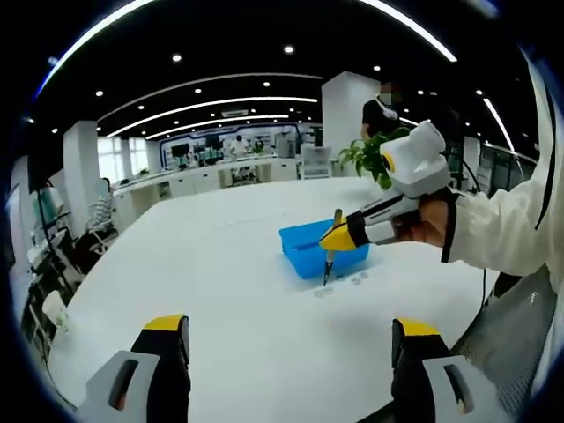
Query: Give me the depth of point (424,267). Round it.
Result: Roughly 32 centimeters from the viewpoint.
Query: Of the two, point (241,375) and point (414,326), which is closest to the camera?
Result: point (414,326)
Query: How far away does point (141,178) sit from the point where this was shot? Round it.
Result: It's roughly 365 centimeters from the lens.
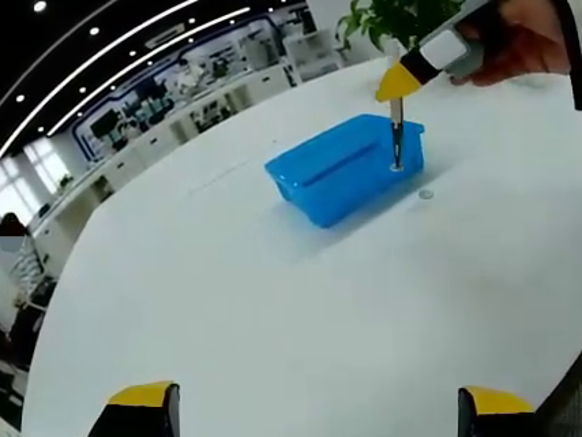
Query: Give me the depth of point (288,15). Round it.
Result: Roughly 473 centimeters from the viewpoint.
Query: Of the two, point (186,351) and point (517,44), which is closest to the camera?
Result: point (517,44)
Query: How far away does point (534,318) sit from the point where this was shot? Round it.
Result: It's roughly 14 centimeters from the lens.
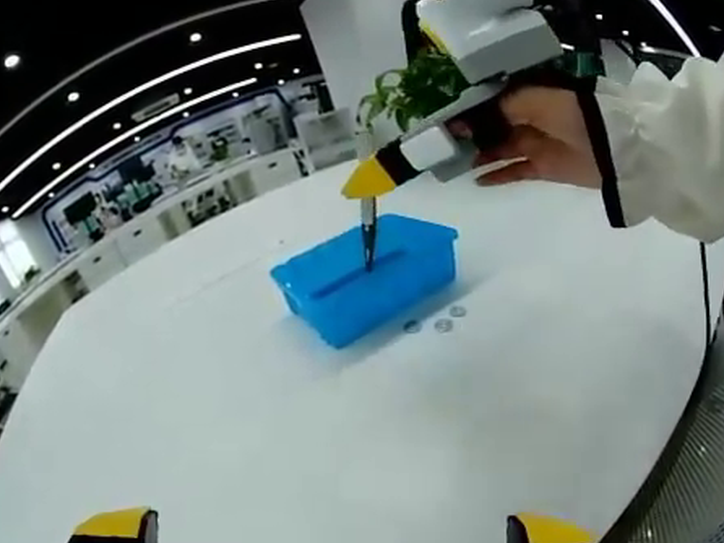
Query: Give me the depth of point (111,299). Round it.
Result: Roughly 68 centimeters from the viewpoint.
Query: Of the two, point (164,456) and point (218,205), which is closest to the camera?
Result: point (164,456)
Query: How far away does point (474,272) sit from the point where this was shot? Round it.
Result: It's roughly 36 centimeters from the lens.
